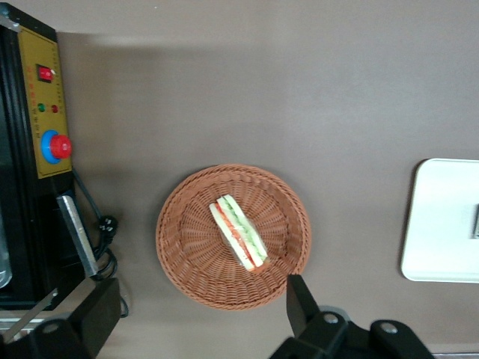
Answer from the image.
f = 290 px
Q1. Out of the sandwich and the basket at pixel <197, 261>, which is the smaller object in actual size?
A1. The sandwich

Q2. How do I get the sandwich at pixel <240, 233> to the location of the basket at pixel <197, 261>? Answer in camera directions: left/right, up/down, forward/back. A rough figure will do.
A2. 91 mm to the left, 74 mm down, 90 mm forward

